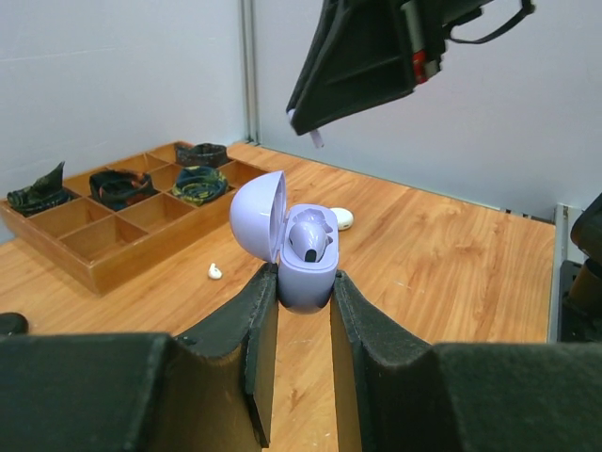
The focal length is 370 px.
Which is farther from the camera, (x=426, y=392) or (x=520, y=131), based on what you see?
(x=520, y=131)

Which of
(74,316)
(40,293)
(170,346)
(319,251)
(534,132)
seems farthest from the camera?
(534,132)

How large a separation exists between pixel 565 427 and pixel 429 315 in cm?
44.1

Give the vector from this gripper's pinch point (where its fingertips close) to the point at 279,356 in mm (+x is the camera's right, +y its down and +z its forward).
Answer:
(-28, 116, 238)

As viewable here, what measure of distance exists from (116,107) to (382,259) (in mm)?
543

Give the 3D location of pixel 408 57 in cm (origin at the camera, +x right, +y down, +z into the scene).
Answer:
(6.1, -10.2, 21.8)

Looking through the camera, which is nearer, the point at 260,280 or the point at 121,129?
the point at 260,280

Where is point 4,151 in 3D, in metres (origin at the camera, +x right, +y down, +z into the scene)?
(-0.447, -0.115, 0.536)

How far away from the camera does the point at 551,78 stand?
24.09 inches

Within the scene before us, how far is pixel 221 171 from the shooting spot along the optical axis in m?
0.680

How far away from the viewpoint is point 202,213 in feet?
1.810

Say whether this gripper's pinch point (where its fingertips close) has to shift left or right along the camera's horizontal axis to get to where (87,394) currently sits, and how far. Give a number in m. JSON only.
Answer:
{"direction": "left", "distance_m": 0.018}

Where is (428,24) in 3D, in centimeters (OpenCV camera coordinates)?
(7.0, -11.9, 21.0)

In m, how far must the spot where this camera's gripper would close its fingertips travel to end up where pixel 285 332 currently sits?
0.283

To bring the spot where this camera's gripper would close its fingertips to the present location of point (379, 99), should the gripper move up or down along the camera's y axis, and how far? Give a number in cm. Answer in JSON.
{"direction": "up", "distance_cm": 10.2}

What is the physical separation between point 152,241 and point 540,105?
675 millimetres

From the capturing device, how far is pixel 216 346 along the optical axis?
70 mm

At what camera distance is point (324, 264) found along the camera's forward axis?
0.396 ft

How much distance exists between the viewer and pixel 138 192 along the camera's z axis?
549 mm

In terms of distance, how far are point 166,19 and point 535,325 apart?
2.585 feet

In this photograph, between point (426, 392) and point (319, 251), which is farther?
point (319, 251)

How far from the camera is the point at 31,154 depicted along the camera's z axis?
0.568m

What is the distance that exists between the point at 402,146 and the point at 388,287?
0.425 metres

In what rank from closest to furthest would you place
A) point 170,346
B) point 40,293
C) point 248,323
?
point 170,346
point 248,323
point 40,293

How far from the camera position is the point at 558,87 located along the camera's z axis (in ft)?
2.011

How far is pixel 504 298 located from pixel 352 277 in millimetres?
198

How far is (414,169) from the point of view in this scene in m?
0.815
